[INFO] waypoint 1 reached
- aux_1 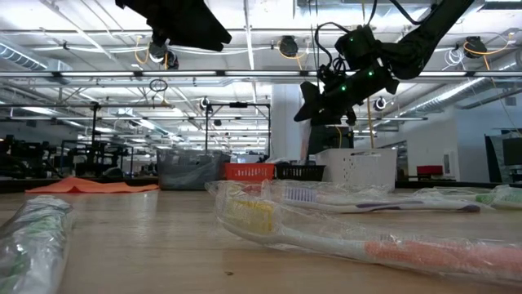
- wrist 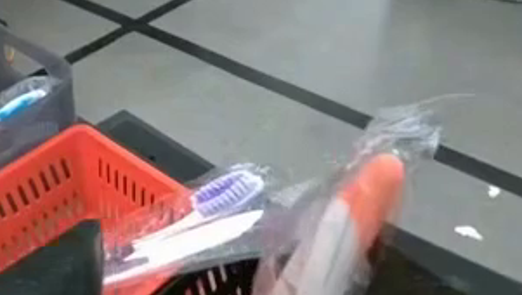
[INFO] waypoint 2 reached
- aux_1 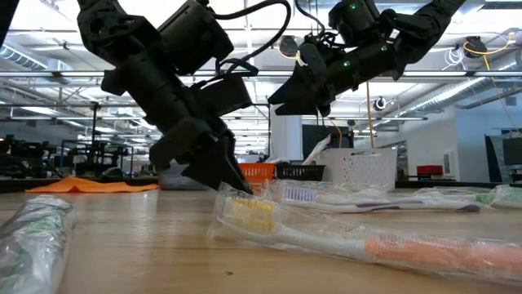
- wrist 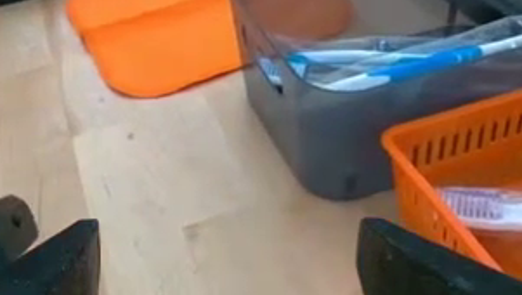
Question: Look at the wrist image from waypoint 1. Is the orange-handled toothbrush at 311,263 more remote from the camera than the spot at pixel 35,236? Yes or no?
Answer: No.

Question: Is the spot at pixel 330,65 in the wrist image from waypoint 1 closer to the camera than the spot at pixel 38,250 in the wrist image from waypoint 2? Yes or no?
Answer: No.

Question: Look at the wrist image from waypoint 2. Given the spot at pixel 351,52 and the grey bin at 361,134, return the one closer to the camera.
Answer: The grey bin at 361,134.

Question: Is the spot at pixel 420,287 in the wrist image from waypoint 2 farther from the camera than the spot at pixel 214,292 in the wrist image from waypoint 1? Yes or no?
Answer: No.

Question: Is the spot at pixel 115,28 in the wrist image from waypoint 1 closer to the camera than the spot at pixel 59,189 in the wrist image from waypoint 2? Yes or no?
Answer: No.

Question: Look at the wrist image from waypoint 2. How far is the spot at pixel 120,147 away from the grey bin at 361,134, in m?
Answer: 0.15 m.

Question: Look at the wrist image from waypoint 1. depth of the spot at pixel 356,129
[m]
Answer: 1.75 m.

